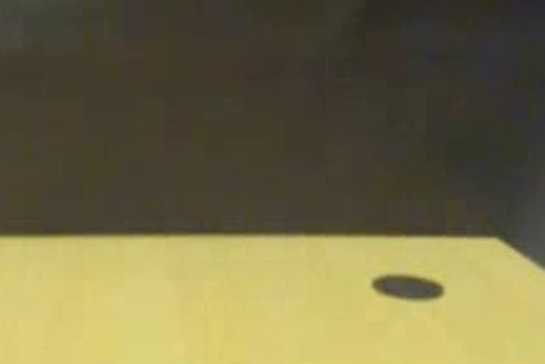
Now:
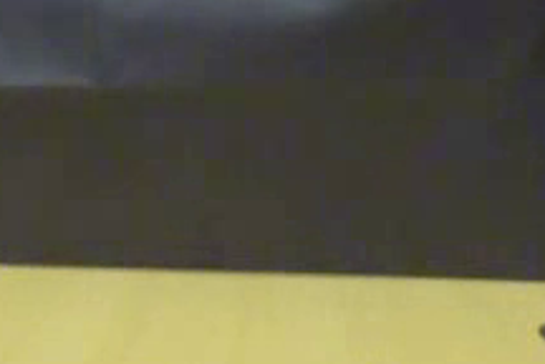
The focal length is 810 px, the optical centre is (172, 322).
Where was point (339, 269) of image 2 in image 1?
[169, 231]
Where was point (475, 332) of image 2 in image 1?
[306, 287]
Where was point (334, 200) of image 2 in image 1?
[161, 162]
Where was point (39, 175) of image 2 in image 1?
out of view
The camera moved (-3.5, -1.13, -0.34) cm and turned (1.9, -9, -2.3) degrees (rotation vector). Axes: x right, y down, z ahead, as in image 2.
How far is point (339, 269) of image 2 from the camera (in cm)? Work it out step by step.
In image 1: (169, 231)
Lens distortion: too large to triangulate
Estimated depth: about 69.0 cm
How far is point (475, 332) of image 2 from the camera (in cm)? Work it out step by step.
In image 1: (306, 287)
Lens distortion: too large to triangulate
Estimated depth: about 54.7 cm
